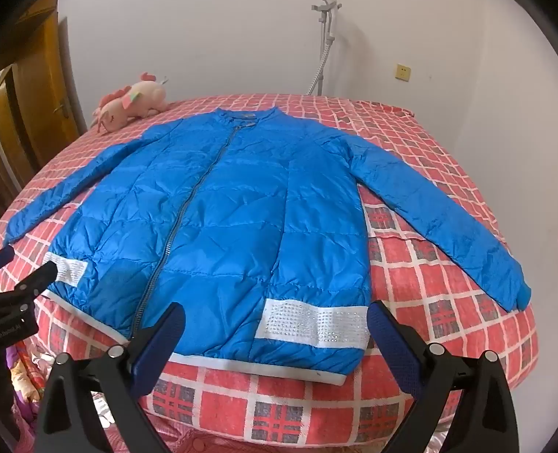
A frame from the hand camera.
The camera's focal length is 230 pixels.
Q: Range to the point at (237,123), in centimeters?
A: 49.7 cm
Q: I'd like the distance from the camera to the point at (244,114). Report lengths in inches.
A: 21.7 in
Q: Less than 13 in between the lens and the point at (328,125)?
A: no
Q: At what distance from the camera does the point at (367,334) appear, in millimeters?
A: 169 mm
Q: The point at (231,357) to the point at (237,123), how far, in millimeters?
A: 495 mm
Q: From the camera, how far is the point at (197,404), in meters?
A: 0.138 m
